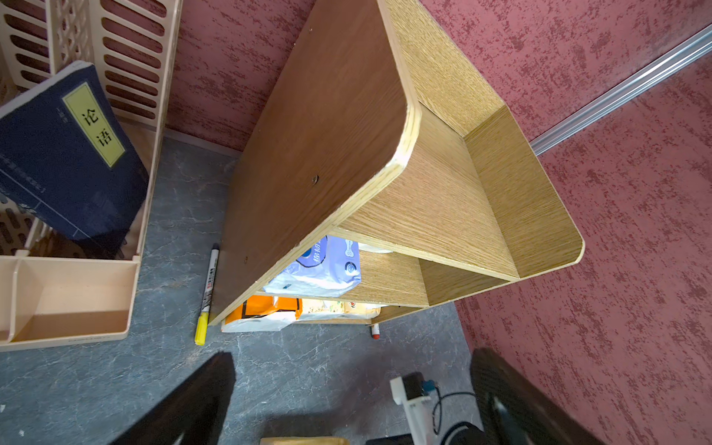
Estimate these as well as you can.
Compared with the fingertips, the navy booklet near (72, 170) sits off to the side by 29.8 centimeters to the left.
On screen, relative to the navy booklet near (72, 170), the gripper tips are lower.
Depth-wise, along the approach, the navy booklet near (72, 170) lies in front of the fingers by 19.7 centimeters.
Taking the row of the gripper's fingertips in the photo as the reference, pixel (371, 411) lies below it.
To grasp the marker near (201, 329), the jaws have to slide left.
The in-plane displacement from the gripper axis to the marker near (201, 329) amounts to 21.6 centimeters to the left and 20.1 centimeters down.
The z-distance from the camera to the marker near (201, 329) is 35.4 centimeters.
